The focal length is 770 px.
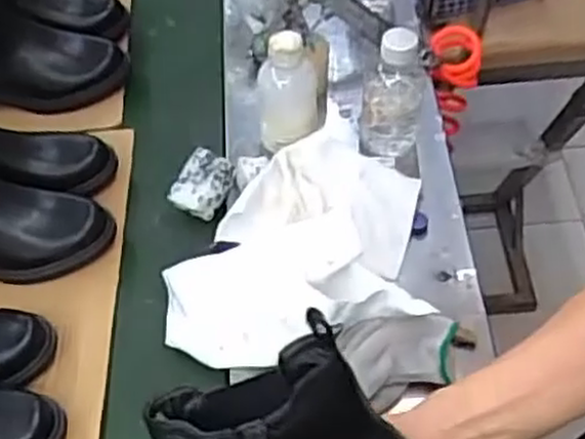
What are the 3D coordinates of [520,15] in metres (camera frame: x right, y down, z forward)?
(0.283, -0.252, 1.008)

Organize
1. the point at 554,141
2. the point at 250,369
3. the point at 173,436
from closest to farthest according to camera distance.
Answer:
the point at 173,436, the point at 250,369, the point at 554,141

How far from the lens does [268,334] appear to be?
65.4cm

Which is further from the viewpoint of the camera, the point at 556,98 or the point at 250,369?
the point at 556,98

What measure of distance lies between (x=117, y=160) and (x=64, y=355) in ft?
0.763

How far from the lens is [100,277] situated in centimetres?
77.7

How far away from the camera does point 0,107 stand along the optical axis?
0.916m

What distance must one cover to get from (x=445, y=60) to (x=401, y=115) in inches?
7.55

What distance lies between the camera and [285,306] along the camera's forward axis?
2.123ft

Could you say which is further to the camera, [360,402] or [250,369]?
[250,369]

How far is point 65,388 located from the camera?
0.699 metres

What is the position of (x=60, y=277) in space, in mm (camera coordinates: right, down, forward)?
(-237, 59, 769)

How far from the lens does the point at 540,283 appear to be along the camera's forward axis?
1.786m

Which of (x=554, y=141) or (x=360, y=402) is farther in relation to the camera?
(x=554, y=141)

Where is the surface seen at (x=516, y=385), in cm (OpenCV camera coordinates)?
(13.3, 9.9, 46.6)

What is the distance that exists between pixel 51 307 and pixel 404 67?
413mm

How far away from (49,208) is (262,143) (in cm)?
23.1

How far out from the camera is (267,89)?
789 mm

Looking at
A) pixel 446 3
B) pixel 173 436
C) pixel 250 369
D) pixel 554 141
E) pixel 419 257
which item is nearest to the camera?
pixel 173 436

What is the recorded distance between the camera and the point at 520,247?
1699 mm

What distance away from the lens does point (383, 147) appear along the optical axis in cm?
80.9

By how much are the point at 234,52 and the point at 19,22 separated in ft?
0.838

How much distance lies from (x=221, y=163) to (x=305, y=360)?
401 millimetres
